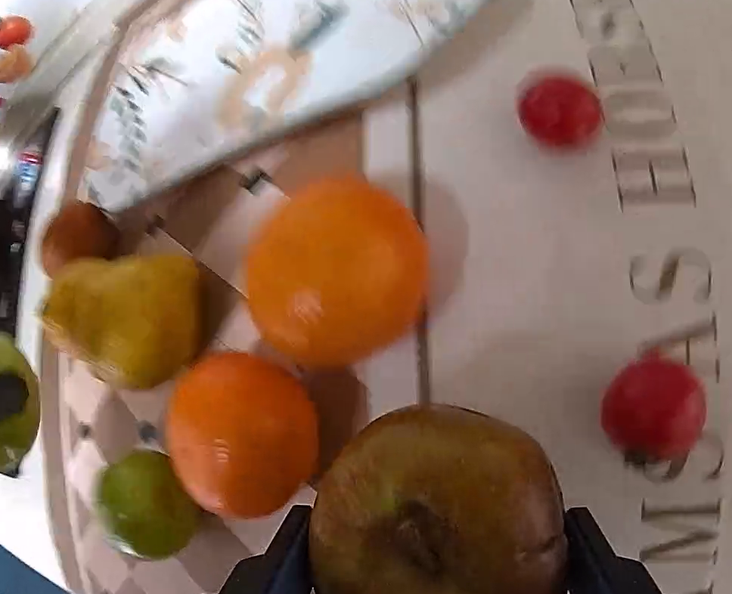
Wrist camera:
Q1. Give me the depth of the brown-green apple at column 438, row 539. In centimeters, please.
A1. 7.7

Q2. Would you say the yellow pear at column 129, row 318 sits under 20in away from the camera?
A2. yes

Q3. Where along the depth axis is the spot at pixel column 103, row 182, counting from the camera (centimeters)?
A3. 26.4

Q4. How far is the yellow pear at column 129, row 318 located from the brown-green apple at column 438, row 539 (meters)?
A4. 0.155

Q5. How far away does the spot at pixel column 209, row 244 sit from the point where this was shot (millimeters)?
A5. 229

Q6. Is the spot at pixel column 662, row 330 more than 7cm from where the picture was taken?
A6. yes

